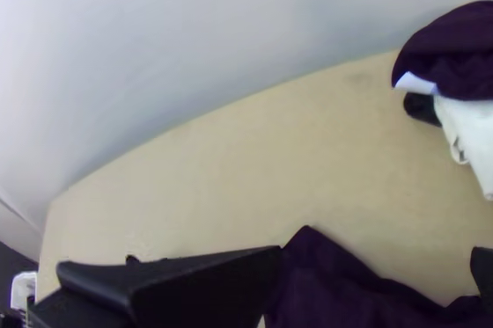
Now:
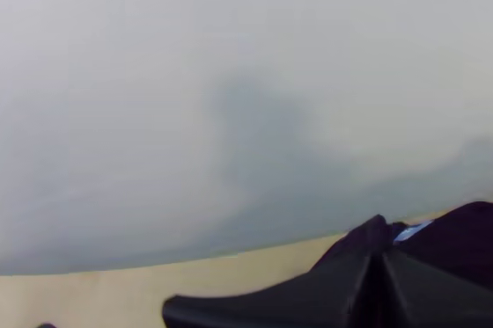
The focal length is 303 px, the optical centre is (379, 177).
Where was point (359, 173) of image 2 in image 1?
[408, 8]
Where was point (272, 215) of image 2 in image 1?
[339, 48]
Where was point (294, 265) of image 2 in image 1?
[357, 74]
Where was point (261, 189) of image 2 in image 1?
[328, 26]
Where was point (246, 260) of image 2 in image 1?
[319, 77]
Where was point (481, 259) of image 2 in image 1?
[482, 19]
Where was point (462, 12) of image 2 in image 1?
out of view
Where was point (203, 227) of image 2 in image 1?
[282, 65]
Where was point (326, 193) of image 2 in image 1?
[382, 27]
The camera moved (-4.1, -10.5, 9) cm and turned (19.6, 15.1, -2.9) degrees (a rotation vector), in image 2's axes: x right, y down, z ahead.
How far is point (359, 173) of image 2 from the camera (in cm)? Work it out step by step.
In image 1: (408, 8)
Lens distortion: too large to triangulate
Depth by eye ≈ 39.8 cm
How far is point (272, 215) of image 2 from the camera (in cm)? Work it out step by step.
In image 1: (339, 48)
Lens distortion: too large to triangulate
Depth by eye ≈ 38.0 cm
